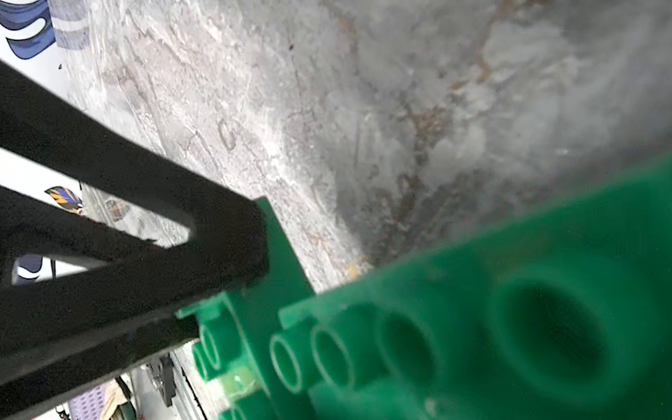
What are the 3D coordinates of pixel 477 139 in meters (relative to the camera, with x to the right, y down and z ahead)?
(0.023, -0.011, 0.087)

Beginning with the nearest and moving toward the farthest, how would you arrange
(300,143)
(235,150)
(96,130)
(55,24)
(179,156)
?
1. (96,130)
2. (300,143)
3. (235,150)
4. (179,156)
5. (55,24)

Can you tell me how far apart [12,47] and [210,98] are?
52.5cm

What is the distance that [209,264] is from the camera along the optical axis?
0.088 metres

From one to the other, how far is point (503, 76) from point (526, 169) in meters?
0.014

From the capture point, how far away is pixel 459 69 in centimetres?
8.6

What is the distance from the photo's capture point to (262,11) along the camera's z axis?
12.5 cm

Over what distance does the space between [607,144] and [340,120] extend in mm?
54

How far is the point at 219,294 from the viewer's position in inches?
3.75

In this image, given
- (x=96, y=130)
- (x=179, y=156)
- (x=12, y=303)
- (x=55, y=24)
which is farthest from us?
(x=55, y=24)

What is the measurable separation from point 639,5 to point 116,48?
256 millimetres

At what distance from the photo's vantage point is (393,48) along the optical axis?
95 millimetres

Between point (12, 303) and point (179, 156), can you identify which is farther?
point (179, 156)

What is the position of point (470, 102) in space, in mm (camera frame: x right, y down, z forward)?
(21, -17, 86)

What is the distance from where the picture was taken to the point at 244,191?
164 millimetres

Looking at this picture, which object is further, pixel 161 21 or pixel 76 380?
pixel 161 21

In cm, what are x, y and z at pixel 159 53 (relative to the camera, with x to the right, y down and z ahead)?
(-7.8, -6.5, 19.4)

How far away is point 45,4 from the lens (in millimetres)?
517

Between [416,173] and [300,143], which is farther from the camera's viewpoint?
[300,143]

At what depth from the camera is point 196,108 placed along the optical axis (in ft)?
0.583

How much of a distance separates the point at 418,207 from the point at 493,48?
0.106 ft

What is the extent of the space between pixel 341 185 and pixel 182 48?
3.80 inches

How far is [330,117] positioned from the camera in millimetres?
116
